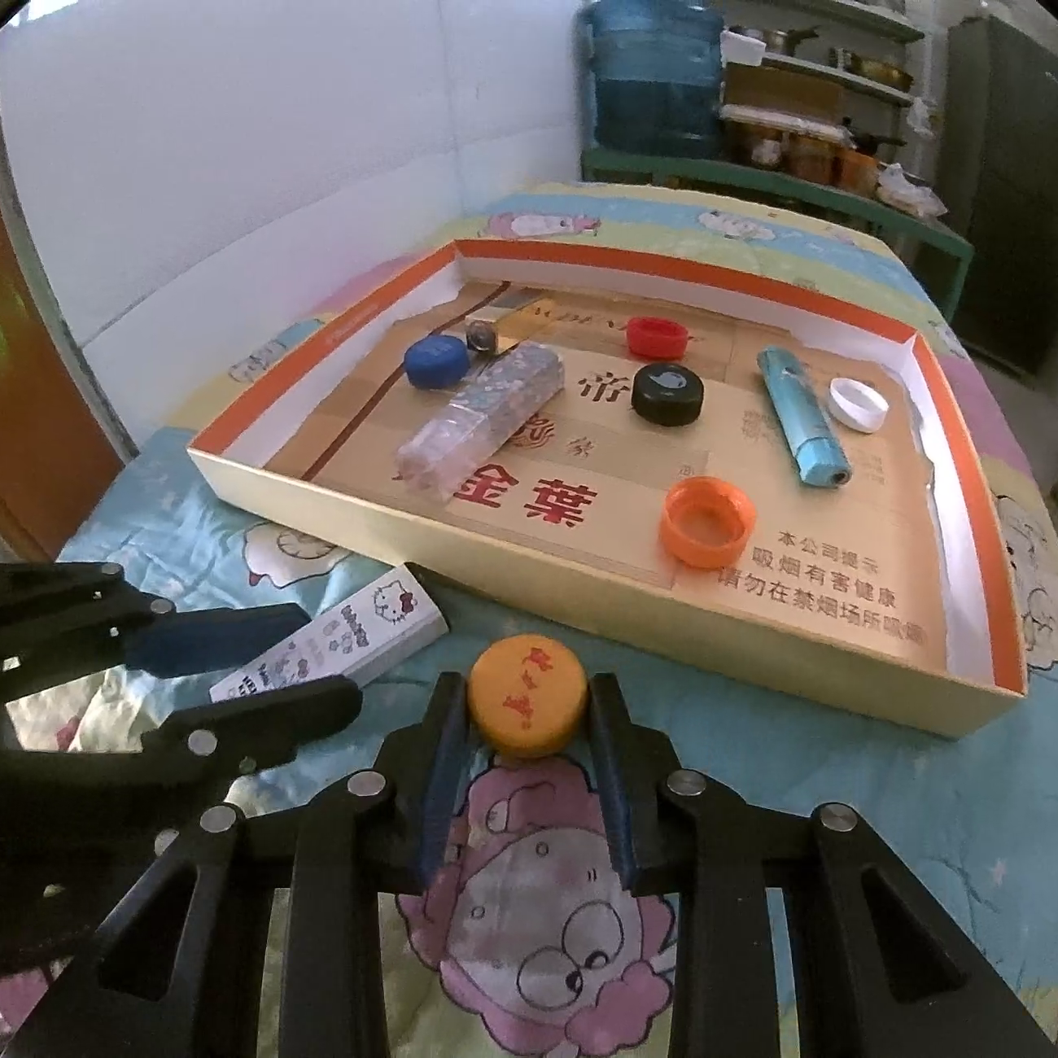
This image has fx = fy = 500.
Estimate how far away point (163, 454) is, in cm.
22.0
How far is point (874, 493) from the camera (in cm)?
16.7
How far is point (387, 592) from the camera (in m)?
0.14
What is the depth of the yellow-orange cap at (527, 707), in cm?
12.4
